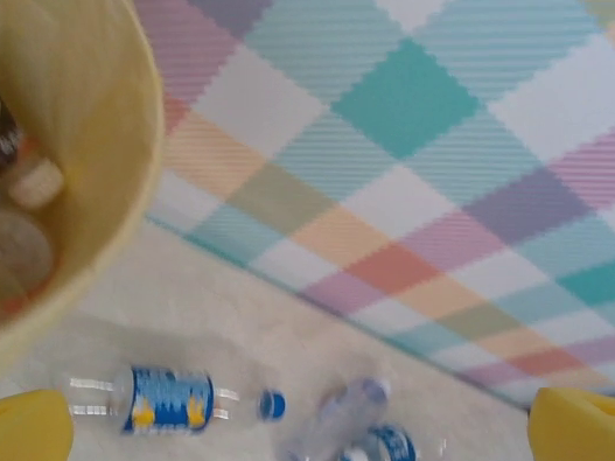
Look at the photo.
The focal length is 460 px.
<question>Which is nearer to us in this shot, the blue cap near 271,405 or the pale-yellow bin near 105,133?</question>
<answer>The pale-yellow bin</answer>
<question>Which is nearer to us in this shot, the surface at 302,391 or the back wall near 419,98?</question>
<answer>The back wall near 419,98</answer>
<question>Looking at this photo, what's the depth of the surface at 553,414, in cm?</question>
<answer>8.5 cm</answer>
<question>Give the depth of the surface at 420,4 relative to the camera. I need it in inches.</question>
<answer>12.1 in</answer>
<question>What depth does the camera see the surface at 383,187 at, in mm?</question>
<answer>452 mm</answer>
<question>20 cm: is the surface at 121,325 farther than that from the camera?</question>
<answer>Yes</answer>
